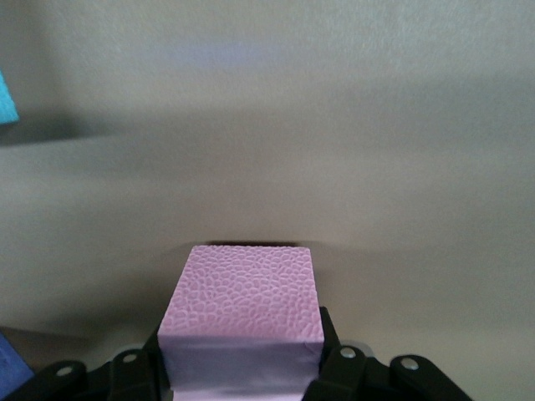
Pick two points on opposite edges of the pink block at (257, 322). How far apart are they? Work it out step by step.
Actual size ≈ 5.9 cm
Edge pixels: (161, 322), (320, 322)
Size in pixels = 320 - 161 = 159 px
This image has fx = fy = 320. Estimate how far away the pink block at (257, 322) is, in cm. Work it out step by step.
Distance = focal length * actual size / size in pixels = 320 * 5.9 / 159 = 11.9 cm
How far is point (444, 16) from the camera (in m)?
0.132
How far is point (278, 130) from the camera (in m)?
0.149
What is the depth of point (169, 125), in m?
0.147
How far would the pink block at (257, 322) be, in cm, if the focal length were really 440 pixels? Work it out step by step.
Distance = focal length * actual size / size in pixels = 440 * 5.9 / 159 = 16.3 cm
